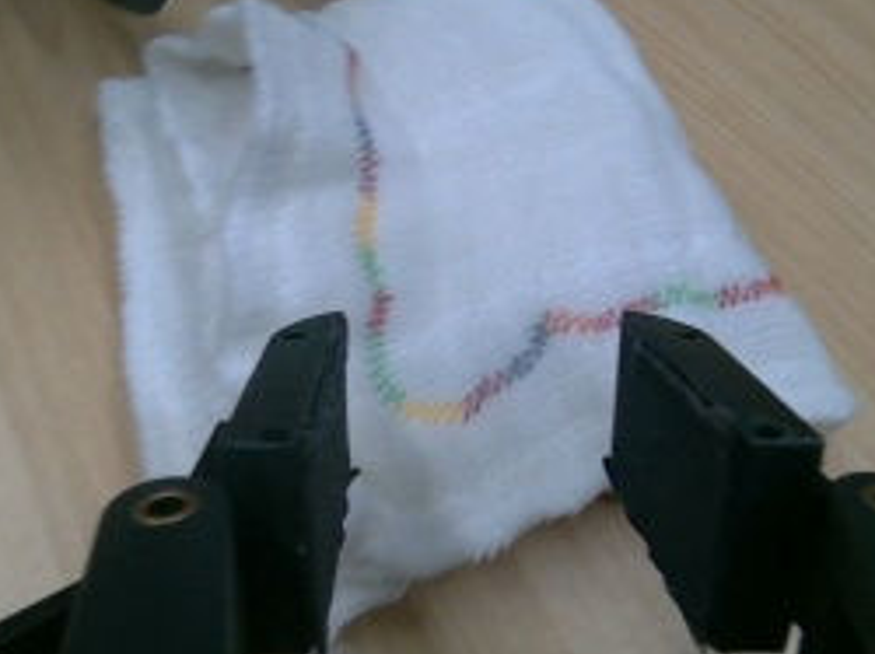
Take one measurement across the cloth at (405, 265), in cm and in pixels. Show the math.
Actual span ≈ 13.5 cm
Edge pixels: (129, 378), (686, 151)
Span in pixels = √((686 − 129)² + (378 − 151)²) = 601 px
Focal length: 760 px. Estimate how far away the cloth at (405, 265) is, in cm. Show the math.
Distance from the camera = focal length × actual span ÷ span in pixels = 760 × 13.5 ÷ 601 = 17.1 cm
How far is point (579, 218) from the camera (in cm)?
16.3
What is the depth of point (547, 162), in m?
0.168
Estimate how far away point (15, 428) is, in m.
0.155
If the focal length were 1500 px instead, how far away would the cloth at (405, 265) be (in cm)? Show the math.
Distance from the camera = focal length × actual span ÷ span in pixels = 1500 × 13.5 ÷ 601 = 33.7 cm
